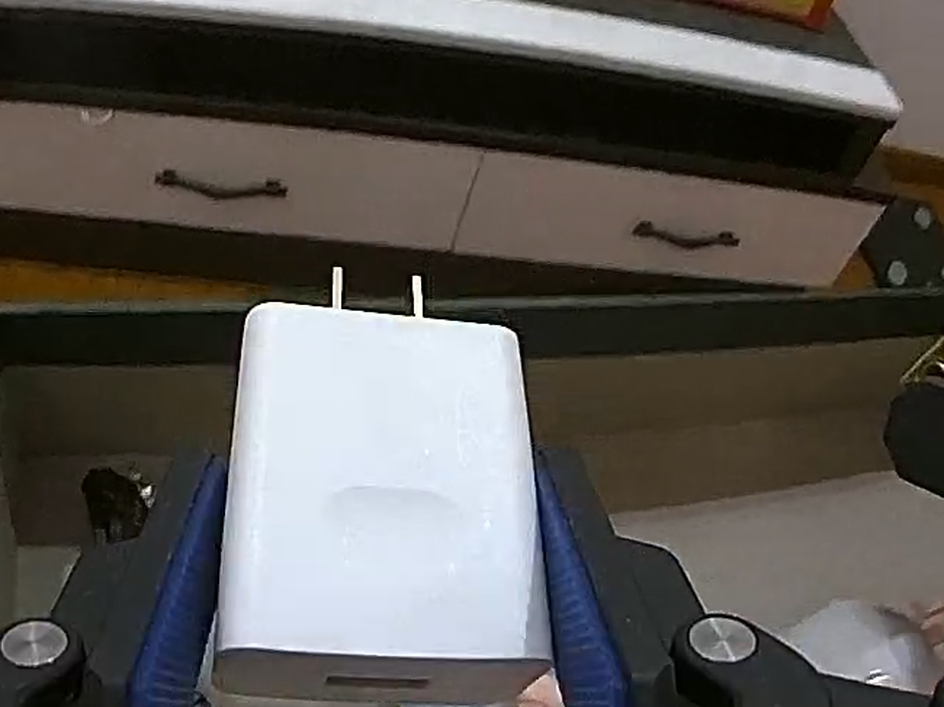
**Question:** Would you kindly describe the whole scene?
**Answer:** A gripper with blue pads is holding a white charger with two metal prongs pointing away from the camera. Below it is a pale, open-topped container with a dark rim and a few items inside. In the background is a low cabinet with light-coloured drawer fronts and dark handles.

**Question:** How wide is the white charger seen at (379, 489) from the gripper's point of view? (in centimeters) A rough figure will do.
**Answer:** 4 centimetres

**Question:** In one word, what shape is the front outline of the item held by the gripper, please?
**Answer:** Rectangular

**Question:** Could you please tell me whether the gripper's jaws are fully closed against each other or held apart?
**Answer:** The jaws are held apart, with a white charger between them.

